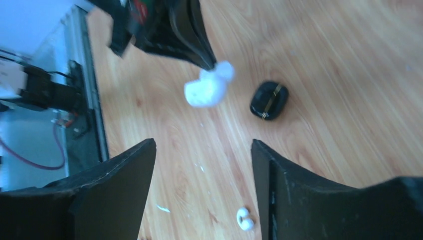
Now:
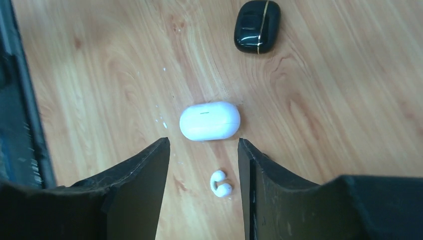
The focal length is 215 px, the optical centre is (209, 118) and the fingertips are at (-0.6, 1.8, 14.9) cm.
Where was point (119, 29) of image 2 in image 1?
[169, 93]
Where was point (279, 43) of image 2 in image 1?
[288, 109]
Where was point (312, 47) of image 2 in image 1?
[314, 112]
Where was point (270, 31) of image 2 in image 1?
[279, 102]
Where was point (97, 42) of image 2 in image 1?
[152, 102]
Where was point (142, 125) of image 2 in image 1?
[184, 168]
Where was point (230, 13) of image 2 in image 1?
[251, 88]
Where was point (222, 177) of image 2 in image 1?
[246, 213]
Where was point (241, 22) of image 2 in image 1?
[257, 96]
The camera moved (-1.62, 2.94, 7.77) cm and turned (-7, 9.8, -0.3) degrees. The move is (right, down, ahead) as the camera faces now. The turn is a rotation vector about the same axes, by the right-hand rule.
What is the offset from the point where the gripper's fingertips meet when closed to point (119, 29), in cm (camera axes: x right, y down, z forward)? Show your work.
In image 1: (169, 93)
Lens distortion: small
Corrected for the turn = (169, 93) rotated by (7, -9.8, 0.3) degrees = (128, 64)
Parallax in y = 64 - 29 = 35 px
Pixels from centre = 64 - 118 = -54 px
Depth = (focal length · move down - pixels from centre · move ahead) / parallax = (215 · 2.94 - (-54) · 7.77) / 35 = (632.1 - (-419.58)) / 35 = 1051.68 / 35 = 30.0 cm
Right of the camera ≈ -12.6 cm
Down from the camera ≈ -12.6 cm
Offset = (right, down, depth) - fingertips = (-12.6, -12.6, 30.0) - (-0.6, 1.8, 14.9) = (-12.0, -14.4, 15.1) cm
Between the fingers? no
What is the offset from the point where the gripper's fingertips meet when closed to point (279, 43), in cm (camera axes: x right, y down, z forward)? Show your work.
In image 1: (288, 109)
Lens distortion: small
Corrected for the turn = (288, 109) rotated by (7, -9.8, 0.3) degrees = (249, 84)
Parallax in y = 84 - 43 = 41 px
Pixels from centre = 84 - 118 = -34 px
Depth = (focal length · move down - pixels from centre · move ahead) / parallax = (215 · 2.94 - (-34) · 7.77) / 41 = (632.1 - (-264.18)) / 41 = 896.28 / 41 = 21.9 cm
Right of the camera = (x - centre x) · depth / focal length = (279 - 209) · 21.9 / 215 = 7.1 cm
Down from the camera = (y - centre y) · depth / focal length = (43 - 118) · 21.9 / 215 = -7.6 cm
Offset = (right, down, depth) - fingertips = (7.1, -7.6, 21.9) - (-0.6, 1.8, 14.9) = (7.7, -9.4, 7.0) cm
Between the fingers? no
